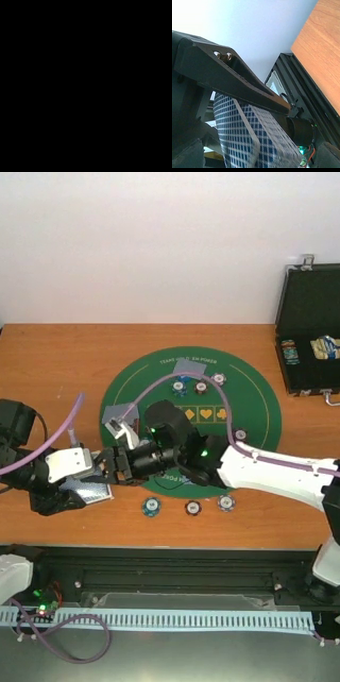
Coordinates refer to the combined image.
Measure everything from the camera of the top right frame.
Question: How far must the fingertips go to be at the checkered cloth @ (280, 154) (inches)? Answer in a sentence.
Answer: The gap between the jaw tips and the checkered cloth @ (280, 154) is about 1.3 in.

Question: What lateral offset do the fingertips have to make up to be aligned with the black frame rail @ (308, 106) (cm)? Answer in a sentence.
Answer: In the left-right direction, the black frame rail @ (308, 106) is displaced from the claw by 11.2 cm to the right.

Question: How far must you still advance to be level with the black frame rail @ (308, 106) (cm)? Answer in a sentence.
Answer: The approach-axis offset between the TCP and the black frame rail @ (308, 106) is 26.5 cm.

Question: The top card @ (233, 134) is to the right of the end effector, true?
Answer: no

